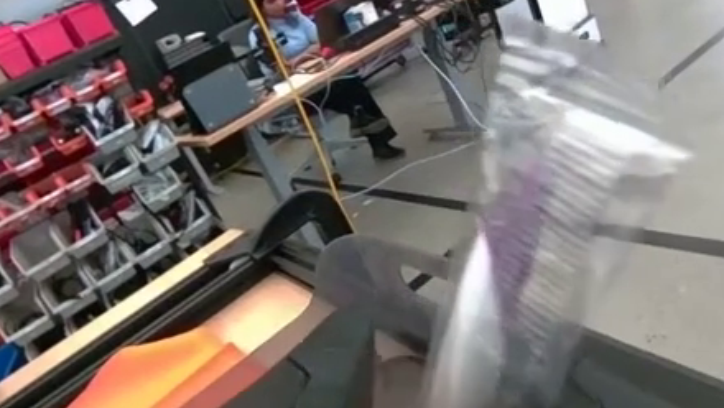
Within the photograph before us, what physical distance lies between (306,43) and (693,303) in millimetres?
2150

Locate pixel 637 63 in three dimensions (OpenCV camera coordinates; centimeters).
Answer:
(150.4, -76.7, 292.5)

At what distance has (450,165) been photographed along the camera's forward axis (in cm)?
277.4

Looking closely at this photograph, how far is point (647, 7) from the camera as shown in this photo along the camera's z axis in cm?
373.6

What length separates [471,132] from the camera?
2.960 meters

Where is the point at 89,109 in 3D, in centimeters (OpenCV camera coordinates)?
(-94.1, -32.6, 183.0)

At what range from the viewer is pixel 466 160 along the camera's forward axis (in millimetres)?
2741

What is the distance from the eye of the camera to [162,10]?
4.451 metres

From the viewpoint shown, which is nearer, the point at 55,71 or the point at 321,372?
the point at 321,372

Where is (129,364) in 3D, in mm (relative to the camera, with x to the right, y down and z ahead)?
(-185, 128, 416)

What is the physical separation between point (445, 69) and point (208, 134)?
4.597 feet

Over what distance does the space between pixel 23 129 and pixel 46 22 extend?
362 mm

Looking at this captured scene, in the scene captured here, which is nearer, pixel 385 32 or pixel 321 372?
pixel 321 372

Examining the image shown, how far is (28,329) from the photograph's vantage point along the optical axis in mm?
1803

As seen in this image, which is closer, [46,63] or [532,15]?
[46,63]

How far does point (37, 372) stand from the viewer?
0.520 m

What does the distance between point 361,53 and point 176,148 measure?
0.859 meters

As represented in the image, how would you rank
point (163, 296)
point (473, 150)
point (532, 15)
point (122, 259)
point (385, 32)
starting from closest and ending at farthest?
point (163, 296) < point (122, 259) < point (385, 32) < point (473, 150) < point (532, 15)

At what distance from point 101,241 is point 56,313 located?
11.31 inches

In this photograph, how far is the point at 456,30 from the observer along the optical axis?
301.5 cm

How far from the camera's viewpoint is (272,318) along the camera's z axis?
1.373 feet

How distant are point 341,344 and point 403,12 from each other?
2.583m

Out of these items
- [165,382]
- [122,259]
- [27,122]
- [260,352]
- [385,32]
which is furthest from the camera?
[385,32]
